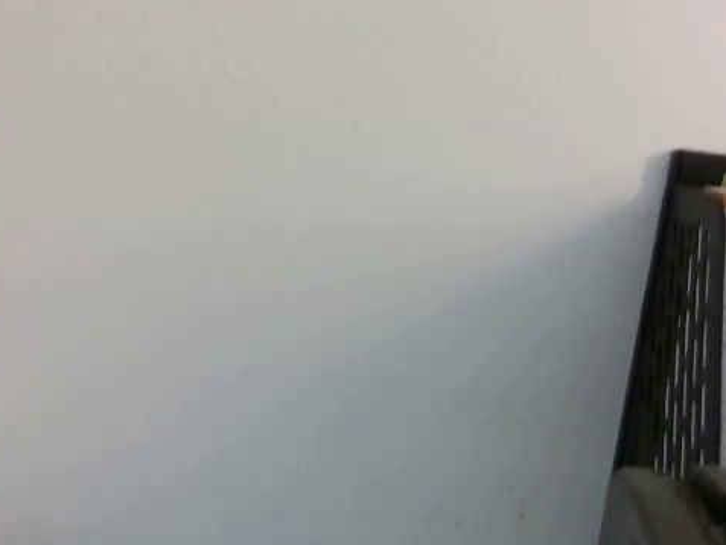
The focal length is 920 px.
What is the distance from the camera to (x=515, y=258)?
0.60 metres

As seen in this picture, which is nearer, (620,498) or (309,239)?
(620,498)

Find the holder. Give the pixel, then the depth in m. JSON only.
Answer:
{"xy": [665, 338], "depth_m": 0.568}

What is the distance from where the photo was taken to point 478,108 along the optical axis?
22.70 inches

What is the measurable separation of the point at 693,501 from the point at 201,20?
0.49 meters

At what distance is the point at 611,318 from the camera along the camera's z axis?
2.021 feet

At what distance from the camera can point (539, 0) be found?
566 mm

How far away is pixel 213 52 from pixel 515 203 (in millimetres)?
208

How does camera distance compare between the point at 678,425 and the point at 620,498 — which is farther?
the point at 678,425

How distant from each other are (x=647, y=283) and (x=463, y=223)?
0.13 metres

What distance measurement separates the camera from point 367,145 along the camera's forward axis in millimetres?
574

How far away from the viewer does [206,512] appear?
61.4 cm

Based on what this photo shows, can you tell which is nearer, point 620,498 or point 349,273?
point 620,498

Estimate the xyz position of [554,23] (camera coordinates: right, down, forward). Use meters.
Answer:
(0.115, -0.149, 0.570)

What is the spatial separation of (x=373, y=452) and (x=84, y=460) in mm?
191

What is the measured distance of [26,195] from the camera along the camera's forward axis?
0.56 meters

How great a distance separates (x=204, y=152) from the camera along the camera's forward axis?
0.56 m

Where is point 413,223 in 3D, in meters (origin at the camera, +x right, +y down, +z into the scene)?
(0.032, -0.031, 0.588)
